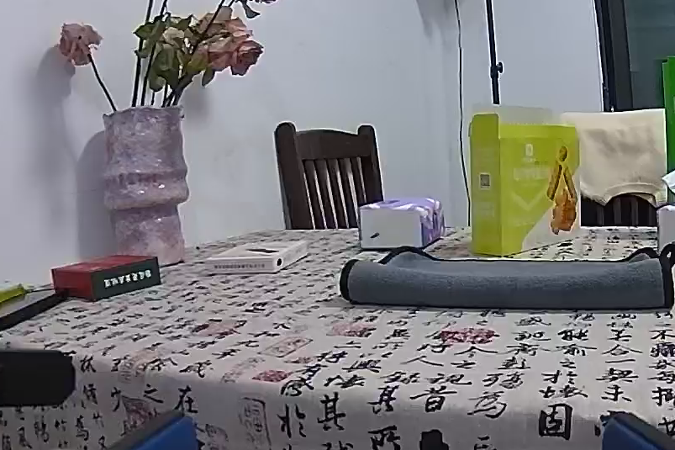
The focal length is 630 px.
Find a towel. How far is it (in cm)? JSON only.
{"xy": [621, 147], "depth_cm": 168.2}
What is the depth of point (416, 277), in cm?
55.4
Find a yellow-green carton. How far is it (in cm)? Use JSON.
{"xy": [524, 155], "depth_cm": 80.6}
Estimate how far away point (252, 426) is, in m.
0.384
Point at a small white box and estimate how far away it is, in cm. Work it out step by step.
Pixel: (392, 223)
Opposite edges: (359, 226), (443, 222)
Size in the image = √((443 − 359)² + (226 − 222)²) = 84 px
Physical size ≈ 12.9 cm
Distance from the camera = focal length × physical size / size in the image = 630 × 12.9 / 84 = 96.8 cm
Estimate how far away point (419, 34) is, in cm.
212.0
